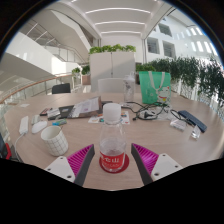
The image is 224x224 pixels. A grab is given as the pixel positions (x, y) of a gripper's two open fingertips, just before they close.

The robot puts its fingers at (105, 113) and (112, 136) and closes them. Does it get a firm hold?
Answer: Yes

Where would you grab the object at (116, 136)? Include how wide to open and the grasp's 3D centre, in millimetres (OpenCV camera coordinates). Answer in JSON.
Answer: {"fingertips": [[95, 125], [127, 120]], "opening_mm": 57, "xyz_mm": [-1, 20, 148]}

